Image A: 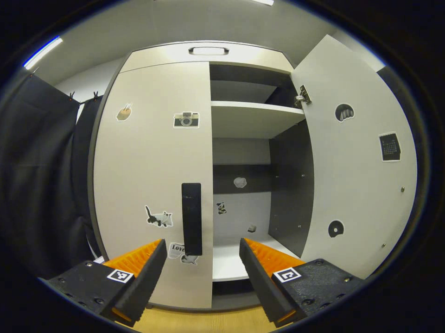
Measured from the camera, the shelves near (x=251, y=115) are 357 mm away.
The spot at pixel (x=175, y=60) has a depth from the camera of 292 mm.
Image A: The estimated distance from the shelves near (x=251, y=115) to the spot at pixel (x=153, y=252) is 374 mm.
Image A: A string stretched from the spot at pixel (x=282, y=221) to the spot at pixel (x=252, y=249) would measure 417 mm.
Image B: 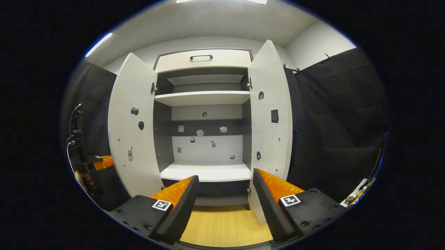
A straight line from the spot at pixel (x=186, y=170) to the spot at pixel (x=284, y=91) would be 644 mm long.
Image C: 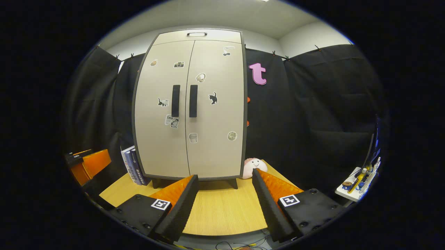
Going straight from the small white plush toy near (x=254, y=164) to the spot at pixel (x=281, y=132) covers 695 mm.
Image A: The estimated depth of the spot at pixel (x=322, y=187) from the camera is 275 mm.
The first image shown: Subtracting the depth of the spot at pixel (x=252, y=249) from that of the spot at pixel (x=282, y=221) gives 347 mm.
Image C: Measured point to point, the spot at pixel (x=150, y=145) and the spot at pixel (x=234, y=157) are 413 mm apart.
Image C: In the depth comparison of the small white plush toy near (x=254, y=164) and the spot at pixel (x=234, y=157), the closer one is the spot at pixel (x=234, y=157).
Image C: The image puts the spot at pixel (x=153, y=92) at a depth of 403 mm.
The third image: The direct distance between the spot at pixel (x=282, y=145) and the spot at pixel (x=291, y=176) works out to 424 mm.
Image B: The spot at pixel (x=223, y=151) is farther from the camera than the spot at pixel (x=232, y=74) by 228 mm.
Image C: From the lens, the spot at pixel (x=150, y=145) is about 436 mm away.
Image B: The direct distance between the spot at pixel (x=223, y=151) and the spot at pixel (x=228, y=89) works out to 520 mm.
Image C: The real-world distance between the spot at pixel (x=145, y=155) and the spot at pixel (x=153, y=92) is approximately 349 mm.
